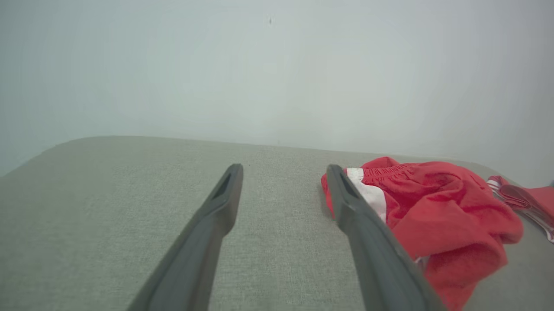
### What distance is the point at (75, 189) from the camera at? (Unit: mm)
253 mm

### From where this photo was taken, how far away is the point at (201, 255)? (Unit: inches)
2.5 in

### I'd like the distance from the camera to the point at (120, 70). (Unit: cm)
48.3 cm

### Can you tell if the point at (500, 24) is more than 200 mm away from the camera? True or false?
true

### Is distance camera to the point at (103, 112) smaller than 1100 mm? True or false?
true

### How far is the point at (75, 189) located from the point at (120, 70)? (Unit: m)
0.365 m

